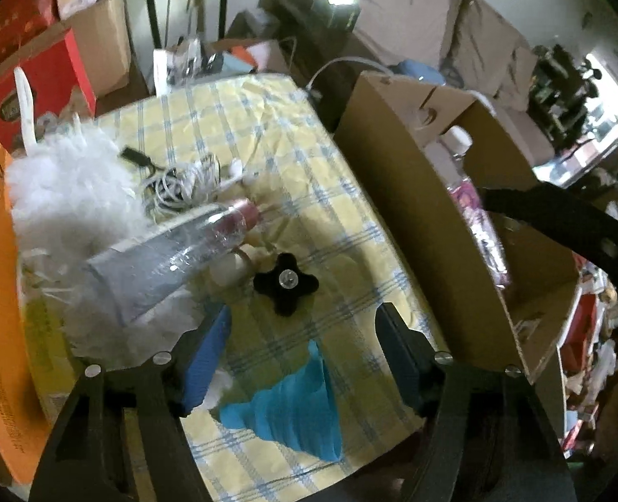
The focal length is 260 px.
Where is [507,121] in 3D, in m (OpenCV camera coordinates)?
(1.084, -0.685, 0.949)

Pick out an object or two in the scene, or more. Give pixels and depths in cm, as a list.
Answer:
- blue funnel (293, 411): 11.5 cm
- black knob (285, 283): 16.8 cm
- cloth (238, 118): 23.1 cm

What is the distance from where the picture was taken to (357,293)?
0.639 ft

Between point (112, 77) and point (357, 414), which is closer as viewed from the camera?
point (357, 414)

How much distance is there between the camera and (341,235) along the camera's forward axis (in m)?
0.209

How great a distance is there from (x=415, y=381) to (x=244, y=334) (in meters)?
0.125

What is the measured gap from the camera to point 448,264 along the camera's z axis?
7.71 inches

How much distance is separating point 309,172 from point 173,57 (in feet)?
1.759

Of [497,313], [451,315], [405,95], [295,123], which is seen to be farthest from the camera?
[405,95]

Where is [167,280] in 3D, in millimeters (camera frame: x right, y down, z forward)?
(-64, 14, 104)

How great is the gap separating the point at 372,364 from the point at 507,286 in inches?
12.12

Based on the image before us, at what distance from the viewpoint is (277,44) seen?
1.766 feet

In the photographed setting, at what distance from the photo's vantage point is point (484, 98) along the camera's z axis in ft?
2.183

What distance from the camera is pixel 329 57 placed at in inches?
16.14

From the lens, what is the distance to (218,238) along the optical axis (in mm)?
141

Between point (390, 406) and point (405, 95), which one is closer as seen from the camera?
point (390, 406)

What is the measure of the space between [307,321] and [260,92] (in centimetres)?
24.8

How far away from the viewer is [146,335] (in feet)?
0.350
